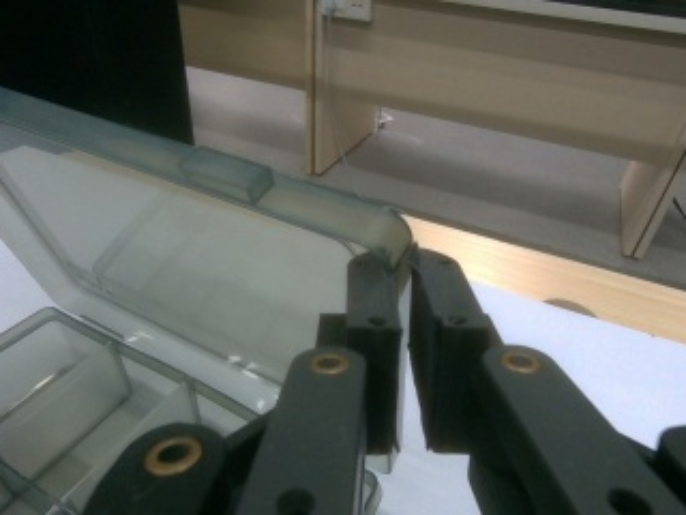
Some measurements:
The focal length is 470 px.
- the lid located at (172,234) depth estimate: 0.17 m
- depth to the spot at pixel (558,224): 1.64 m
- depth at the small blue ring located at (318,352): not in this picture
